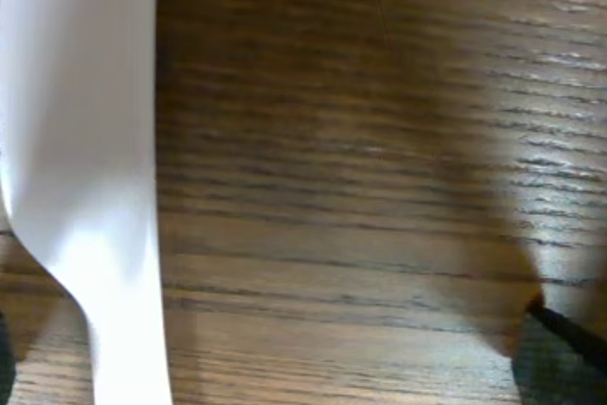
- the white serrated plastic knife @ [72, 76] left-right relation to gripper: Left
